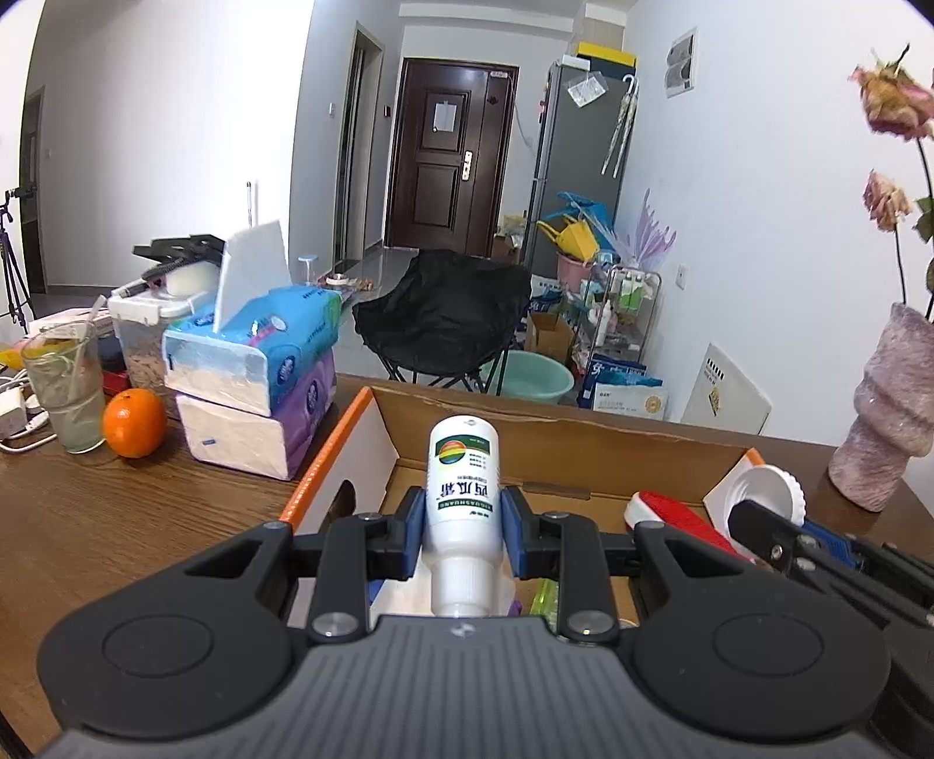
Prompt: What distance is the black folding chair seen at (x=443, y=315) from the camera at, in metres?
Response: About 1.60 metres

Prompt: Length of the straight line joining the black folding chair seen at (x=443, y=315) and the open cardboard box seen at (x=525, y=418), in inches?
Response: About 51 inches

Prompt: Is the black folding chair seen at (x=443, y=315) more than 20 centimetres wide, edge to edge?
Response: Yes

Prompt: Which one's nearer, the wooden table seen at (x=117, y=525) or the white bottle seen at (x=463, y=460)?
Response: The white bottle

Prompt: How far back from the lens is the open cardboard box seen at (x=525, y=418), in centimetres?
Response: About 33 centimetres

